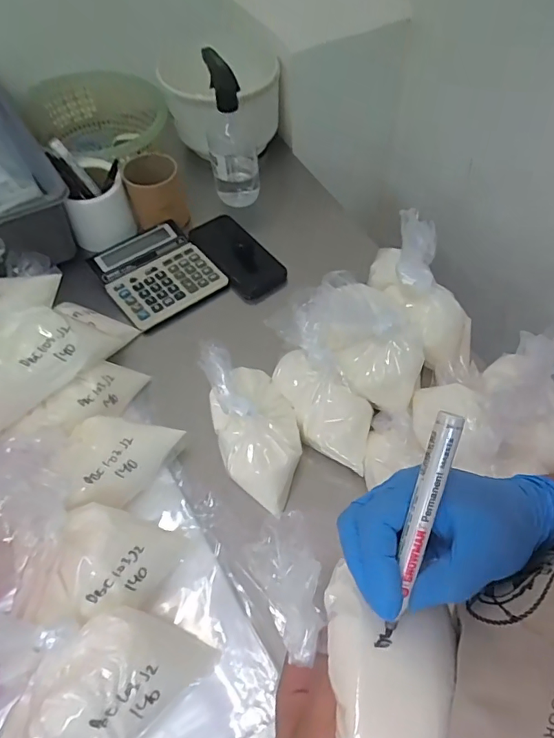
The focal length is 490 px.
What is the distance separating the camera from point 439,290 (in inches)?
23.46

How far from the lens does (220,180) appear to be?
0.845 m

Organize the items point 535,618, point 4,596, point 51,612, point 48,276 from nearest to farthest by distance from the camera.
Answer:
point 535,618
point 51,612
point 4,596
point 48,276

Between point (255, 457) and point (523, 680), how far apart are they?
0.347 meters

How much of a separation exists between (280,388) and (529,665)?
1.372 feet

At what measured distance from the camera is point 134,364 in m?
0.682

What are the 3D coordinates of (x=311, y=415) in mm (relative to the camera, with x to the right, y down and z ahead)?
(42, 57, 569)

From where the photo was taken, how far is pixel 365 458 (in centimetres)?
54.3

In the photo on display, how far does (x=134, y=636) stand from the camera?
1.356 ft

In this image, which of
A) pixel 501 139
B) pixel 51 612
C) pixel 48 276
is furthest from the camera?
pixel 501 139

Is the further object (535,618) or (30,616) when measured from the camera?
(30,616)

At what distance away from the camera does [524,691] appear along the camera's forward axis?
22.6 centimetres

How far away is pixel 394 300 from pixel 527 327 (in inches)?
15.26

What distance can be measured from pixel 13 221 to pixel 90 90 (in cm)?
41.1

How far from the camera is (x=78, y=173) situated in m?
0.814

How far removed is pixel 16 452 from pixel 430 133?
0.817m

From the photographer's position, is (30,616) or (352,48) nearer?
(30,616)

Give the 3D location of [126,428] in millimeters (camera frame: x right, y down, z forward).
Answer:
(-163, 68, 555)

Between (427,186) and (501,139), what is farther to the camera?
(427,186)

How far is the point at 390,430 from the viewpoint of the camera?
533 millimetres

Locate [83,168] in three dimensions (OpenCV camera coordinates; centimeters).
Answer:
(-29.1, -30.0, 81.6)

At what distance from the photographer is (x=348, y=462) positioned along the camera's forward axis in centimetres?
55.7

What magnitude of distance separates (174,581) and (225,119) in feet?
2.166
